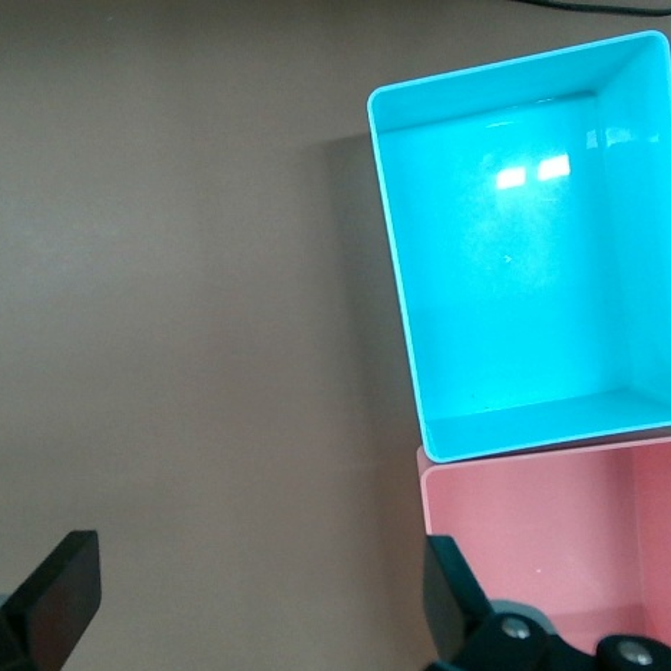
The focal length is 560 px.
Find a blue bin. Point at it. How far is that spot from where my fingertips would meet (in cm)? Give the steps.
Where the fingertips would meet: at (266, 548), depth ~ 16.4 cm
Blue bin: at (531, 171), depth ~ 55.1 cm
Forward = object depth - fingertip depth = 55.1 - 16.4 = 38.7 cm
Right of the fingertips ~ 23.8 cm
Down from the fingertips ~ -23.4 cm
Distance = sqrt(forward**2 + right**2 + down**2) = sqrt(38.7**2 + 23.8**2 + (-23.4)**2) = 51.1 cm
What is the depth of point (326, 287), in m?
0.57
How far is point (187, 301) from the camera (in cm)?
58.5
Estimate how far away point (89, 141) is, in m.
0.57
